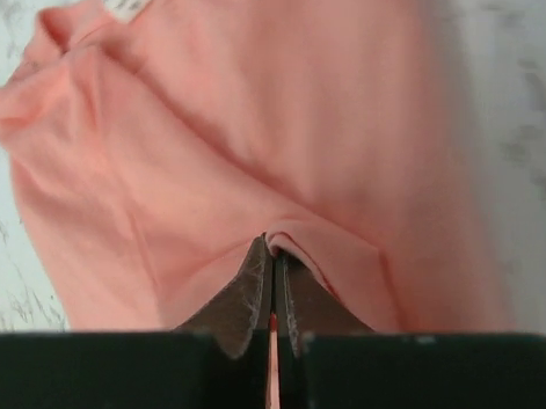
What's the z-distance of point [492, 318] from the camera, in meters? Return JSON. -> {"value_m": 0.119}
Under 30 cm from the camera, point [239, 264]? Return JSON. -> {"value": true}
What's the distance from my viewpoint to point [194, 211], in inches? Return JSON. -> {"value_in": 7.1}
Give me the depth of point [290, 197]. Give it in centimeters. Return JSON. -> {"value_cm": 15.4}
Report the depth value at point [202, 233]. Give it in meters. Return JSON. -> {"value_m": 0.180}
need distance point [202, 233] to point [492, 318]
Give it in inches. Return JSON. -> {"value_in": 4.2}
